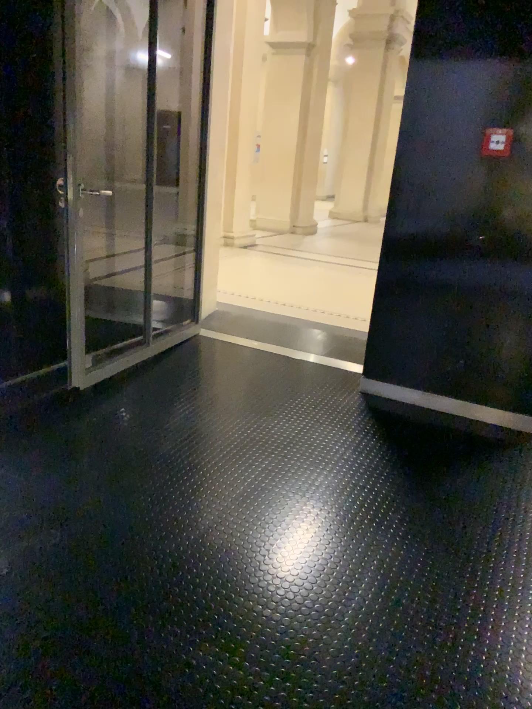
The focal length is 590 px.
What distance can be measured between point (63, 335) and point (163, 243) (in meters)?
0.91

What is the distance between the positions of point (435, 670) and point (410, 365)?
1.93 metres

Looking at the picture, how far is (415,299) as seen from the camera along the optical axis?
332 cm

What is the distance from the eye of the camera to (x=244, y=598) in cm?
196

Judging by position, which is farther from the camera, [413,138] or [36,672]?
[413,138]

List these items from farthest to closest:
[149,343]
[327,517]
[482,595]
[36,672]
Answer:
[149,343], [327,517], [482,595], [36,672]

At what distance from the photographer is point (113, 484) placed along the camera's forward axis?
8.27 ft

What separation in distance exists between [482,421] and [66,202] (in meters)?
2.44

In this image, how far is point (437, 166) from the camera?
10.1 feet

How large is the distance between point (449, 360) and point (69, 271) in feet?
6.89

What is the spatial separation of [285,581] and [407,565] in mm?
463

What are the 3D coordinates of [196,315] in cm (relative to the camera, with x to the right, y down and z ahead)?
(-50, -23, 436)

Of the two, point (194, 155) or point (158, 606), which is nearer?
point (158, 606)

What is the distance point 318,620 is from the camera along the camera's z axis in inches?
74.1

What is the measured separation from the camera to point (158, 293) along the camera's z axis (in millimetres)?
3742

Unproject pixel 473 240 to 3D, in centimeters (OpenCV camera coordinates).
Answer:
(110, -56, 310)

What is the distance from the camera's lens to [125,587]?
198cm

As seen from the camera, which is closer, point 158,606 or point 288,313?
point 158,606

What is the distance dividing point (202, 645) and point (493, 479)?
1.59 meters

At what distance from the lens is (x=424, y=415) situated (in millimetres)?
3324

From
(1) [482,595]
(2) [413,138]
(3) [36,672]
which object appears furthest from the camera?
(2) [413,138]

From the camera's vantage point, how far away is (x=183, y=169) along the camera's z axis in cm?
387

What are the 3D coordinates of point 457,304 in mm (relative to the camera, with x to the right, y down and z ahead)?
(1047, -229, 3211)
